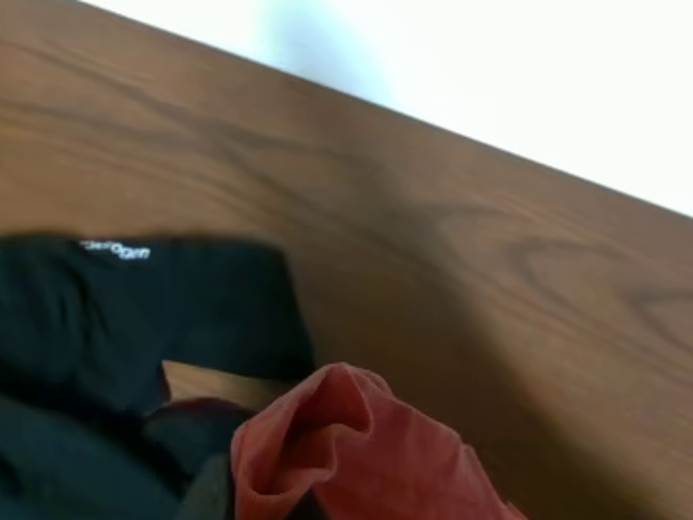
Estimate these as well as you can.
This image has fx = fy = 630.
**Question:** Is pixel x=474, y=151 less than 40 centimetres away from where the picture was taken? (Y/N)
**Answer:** N

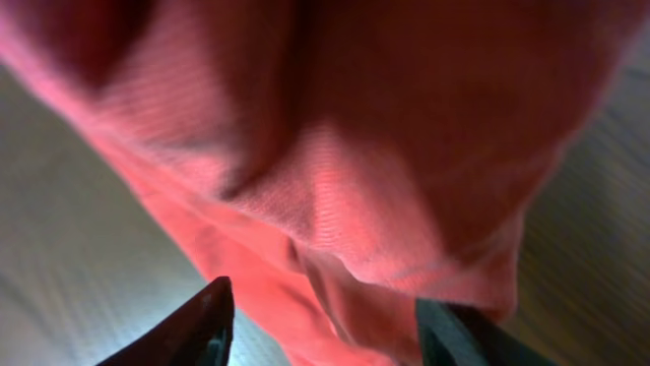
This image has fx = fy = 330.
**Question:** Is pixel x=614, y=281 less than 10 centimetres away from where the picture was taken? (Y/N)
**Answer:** N

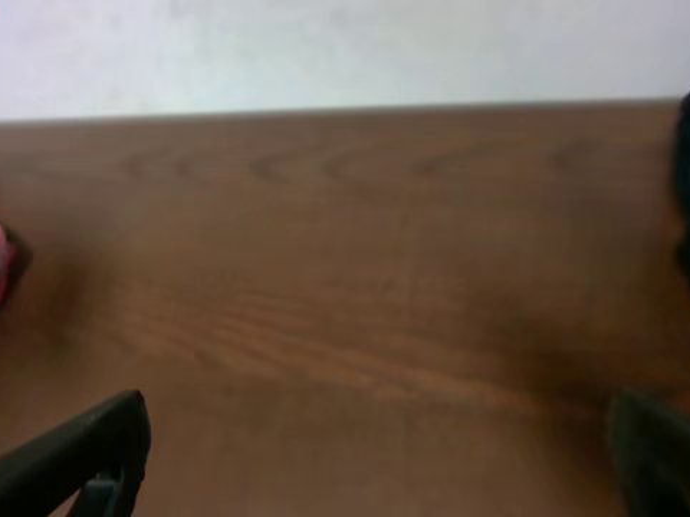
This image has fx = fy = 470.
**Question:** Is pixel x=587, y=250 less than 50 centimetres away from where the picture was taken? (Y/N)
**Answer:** Y

